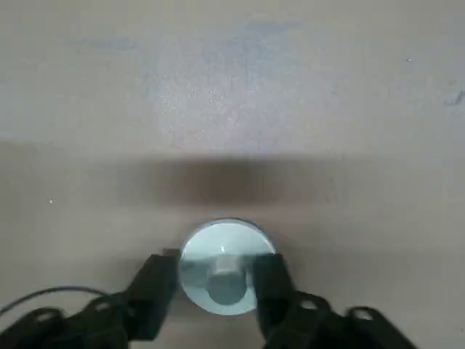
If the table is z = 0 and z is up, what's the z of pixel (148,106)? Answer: roughly 0mm
